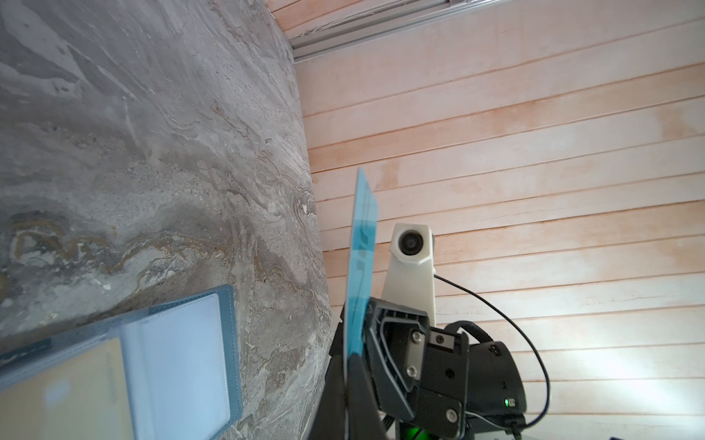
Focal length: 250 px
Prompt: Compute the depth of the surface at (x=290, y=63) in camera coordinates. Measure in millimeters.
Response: 491 millimeters, roughly.

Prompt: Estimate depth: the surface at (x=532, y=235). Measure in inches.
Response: 21.7 inches.

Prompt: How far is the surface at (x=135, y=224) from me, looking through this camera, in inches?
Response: Its depth is about 6.4 inches.

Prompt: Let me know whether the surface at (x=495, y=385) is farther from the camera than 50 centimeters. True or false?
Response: false

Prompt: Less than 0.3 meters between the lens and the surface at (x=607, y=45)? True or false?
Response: false

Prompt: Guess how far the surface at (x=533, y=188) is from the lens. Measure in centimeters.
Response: The camera is 54.0 centimeters from the surface at (x=533, y=188).

